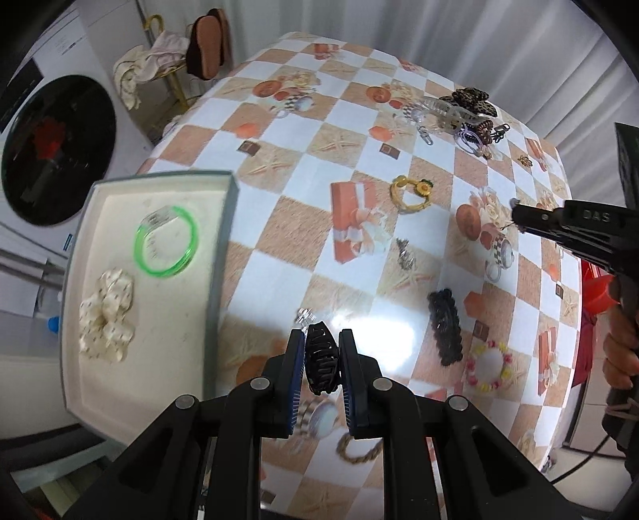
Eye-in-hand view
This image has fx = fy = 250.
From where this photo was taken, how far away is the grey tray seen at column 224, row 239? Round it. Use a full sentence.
The distance from the camera to the grey tray seen at column 224, row 239 is 22 centimetres.
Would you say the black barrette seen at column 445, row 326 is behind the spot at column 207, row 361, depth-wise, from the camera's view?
Yes
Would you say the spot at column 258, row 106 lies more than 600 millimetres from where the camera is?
No
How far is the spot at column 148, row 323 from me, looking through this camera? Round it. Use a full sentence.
The z-distance from the camera to the spot at column 148, row 323 is 20 centimetres.
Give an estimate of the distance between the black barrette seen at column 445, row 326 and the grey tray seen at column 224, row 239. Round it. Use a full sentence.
Measured in 3D, the distance from the black barrette seen at column 445, row 326 to the grey tray seen at column 224, row 239 is 24 centimetres.
